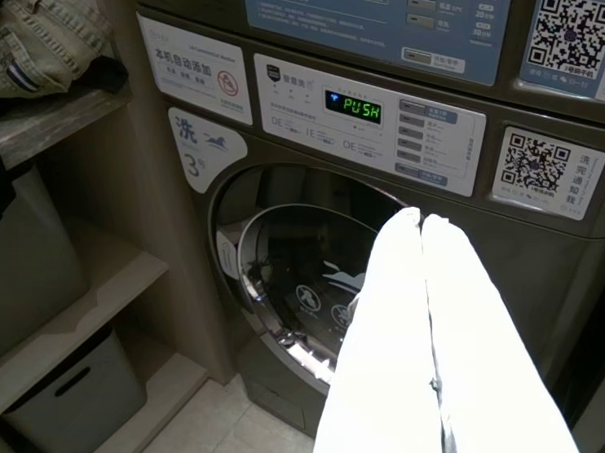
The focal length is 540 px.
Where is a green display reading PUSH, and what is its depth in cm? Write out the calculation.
Location: (340, 103)
Edge pixels: (325, 99), (380, 115)
Size in the image = sqrt((380 - 325)^2 + (115 - 99)^2) = 57 px
True size ≈ 6.8 cm
Distance from the camera = focal length * true size / size in the image = 540 * 6.8 / 57 = 64.4 cm
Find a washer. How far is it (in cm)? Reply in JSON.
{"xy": [322, 142], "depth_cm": 66.1}
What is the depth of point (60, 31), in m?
0.689
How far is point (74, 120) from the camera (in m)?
0.757
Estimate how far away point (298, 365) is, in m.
1.056
